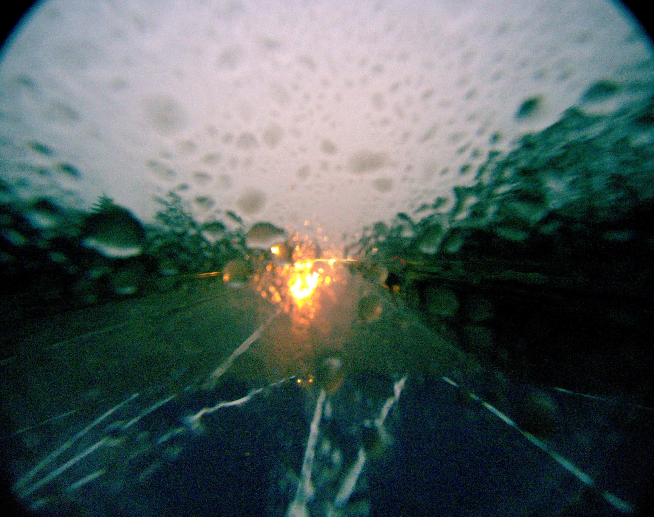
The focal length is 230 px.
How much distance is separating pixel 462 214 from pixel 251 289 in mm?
49983

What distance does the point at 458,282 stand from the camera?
8108 mm

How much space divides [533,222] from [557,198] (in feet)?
18.5

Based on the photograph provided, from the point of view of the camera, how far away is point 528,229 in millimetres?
36886

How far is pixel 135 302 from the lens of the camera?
10455 mm

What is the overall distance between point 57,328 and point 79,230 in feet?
82.4

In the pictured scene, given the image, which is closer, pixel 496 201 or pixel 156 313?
pixel 156 313

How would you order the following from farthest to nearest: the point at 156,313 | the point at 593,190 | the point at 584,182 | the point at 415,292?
the point at 593,190
the point at 584,182
the point at 415,292
the point at 156,313

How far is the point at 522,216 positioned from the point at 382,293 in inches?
1430

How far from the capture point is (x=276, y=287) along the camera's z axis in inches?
554

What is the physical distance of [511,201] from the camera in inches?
1445

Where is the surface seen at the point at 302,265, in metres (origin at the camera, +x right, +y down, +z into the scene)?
(-3.36, 0.58, 29.50)

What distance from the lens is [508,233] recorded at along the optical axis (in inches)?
1642

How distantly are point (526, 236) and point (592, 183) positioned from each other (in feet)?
35.1

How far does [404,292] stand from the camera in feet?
32.2

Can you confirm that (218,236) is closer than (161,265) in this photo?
No

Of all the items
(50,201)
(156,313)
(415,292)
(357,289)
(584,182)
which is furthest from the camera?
(50,201)

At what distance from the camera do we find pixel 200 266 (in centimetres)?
2667

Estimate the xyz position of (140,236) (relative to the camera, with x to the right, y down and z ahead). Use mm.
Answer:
(-30720, -4066, 37519)

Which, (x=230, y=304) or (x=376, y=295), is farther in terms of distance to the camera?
(x=376, y=295)

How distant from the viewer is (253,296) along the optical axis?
1104 centimetres

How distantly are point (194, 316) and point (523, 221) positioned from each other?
47849 mm

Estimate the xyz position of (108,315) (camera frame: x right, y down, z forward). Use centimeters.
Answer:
(-757, 186, 790)
